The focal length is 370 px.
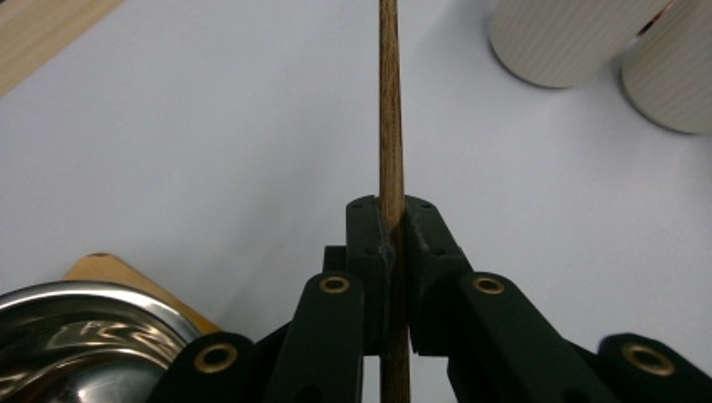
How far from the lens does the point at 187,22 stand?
258 mm

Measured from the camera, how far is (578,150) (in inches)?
9.70

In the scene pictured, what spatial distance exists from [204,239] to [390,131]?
0.146m

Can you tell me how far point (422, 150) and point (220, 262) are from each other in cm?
13.9

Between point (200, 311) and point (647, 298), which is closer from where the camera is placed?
point (200, 311)

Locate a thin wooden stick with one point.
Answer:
(388, 101)

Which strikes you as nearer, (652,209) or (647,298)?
(647,298)

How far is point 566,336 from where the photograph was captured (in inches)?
7.89

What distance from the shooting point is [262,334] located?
0.613 ft

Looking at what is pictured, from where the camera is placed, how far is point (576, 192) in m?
0.234

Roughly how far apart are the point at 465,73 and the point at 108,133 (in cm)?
24.0

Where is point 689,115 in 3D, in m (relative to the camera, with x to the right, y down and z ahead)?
(0.222, -0.058, 0.241)

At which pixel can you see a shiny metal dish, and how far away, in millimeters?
[83,345], 158 millimeters

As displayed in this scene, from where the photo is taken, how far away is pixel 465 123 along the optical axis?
0.246 meters

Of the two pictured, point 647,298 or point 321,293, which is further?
point 647,298

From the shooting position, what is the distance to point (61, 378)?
16.1 centimetres

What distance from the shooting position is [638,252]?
0.730 ft

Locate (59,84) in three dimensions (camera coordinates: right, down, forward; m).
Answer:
(-0.189, -0.075, 0.231)

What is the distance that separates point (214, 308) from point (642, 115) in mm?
314
